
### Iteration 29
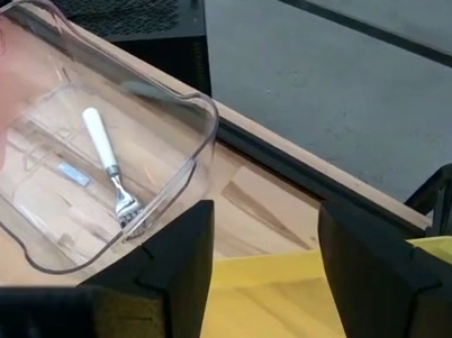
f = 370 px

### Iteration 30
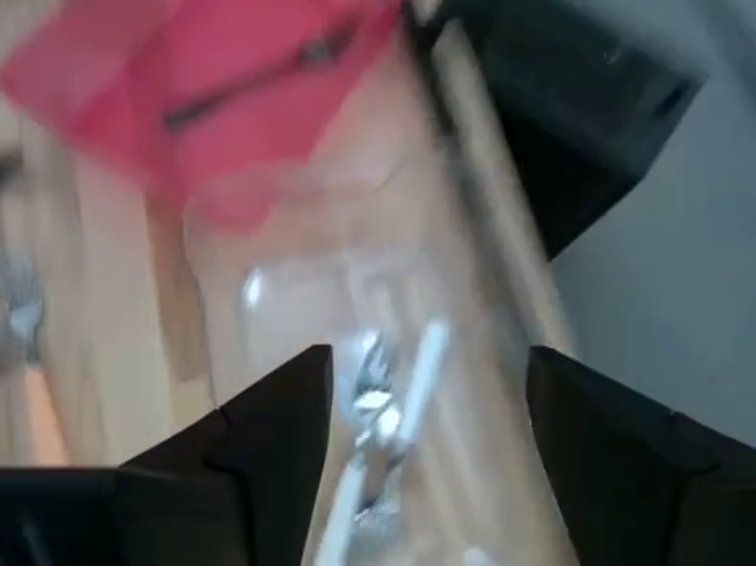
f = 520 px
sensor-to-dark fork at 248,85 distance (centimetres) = 41.2
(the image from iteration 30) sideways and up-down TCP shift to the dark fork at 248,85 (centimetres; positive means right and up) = (-11.8, +5.6)
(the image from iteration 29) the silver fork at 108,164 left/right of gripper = left
